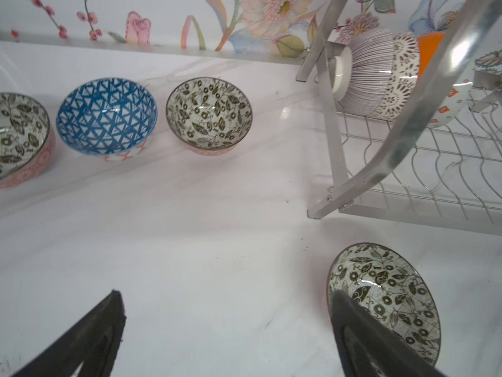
(1) How far ahead, along the approach direction, is the blue bowl at (x=107, y=116) from the gripper fingers?
(a) 25.7 cm (b) 46.9 cm
Solution: (a)
(2) Left or right: where is the blue bowl at (x=107, y=116) relative to the jaws?
(a) right (b) left
Solution: (b)
(3) In the image, to point at the blue bowl at (x=107, y=116), up or down for the end effector?
(a) down (b) up
Solution: (b)
